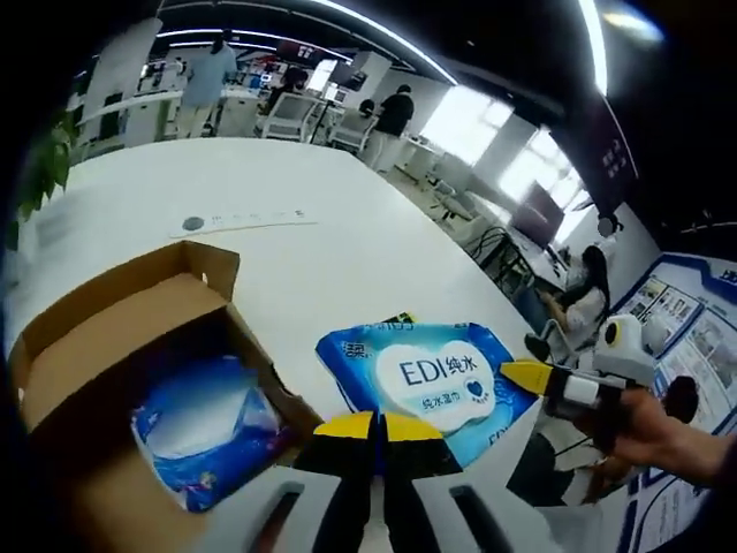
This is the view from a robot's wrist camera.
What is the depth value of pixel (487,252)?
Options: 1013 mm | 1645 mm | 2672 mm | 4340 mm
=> 1013 mm
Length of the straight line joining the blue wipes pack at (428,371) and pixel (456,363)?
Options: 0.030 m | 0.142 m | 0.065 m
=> 0.030 m
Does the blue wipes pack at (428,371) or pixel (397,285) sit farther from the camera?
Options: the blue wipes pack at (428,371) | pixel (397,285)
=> pixel (397,285)
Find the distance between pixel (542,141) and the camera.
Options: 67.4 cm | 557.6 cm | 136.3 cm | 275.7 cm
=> 275.7 cm
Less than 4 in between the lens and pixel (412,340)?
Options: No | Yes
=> No
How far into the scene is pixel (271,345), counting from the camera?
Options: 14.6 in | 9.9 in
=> 9.9 in
